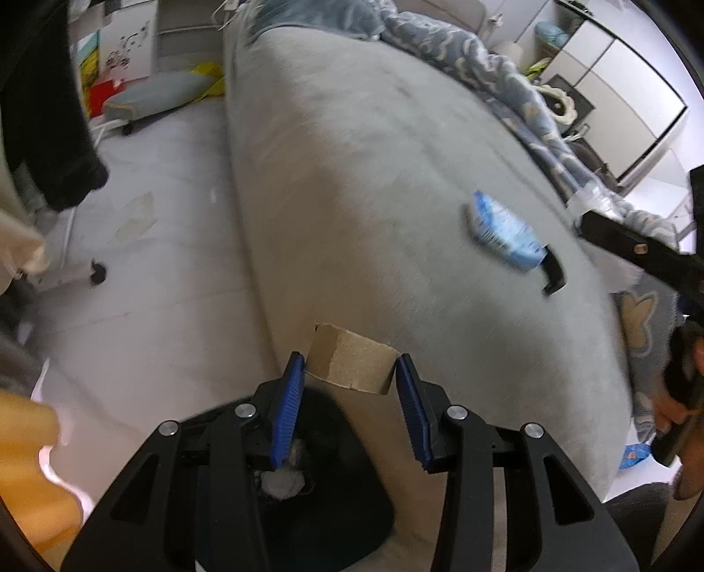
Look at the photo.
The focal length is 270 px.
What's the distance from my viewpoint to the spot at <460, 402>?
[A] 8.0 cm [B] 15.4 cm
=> B
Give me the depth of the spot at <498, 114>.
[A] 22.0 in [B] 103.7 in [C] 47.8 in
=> A
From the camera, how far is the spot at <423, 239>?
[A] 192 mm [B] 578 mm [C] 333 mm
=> A
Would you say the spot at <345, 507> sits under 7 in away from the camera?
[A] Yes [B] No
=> B
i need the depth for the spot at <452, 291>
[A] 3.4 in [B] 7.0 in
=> B
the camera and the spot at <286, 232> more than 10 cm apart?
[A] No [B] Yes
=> B
